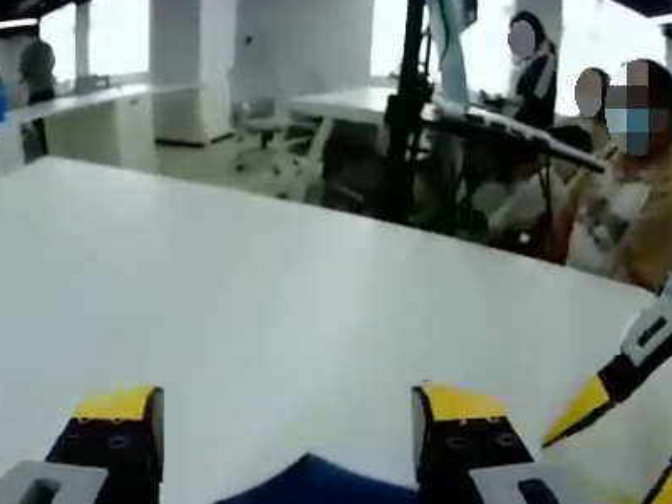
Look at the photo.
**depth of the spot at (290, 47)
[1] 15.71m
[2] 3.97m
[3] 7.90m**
2

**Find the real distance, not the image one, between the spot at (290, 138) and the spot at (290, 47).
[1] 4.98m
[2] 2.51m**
2

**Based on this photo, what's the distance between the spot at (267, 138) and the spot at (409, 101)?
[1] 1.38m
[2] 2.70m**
2

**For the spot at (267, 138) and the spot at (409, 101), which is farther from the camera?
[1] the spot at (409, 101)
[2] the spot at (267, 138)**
2

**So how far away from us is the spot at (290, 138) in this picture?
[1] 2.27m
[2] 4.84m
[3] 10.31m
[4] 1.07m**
1

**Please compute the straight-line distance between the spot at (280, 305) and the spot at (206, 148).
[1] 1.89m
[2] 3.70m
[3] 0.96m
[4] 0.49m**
2

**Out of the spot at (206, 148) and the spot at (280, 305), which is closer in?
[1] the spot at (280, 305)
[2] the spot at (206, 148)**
1

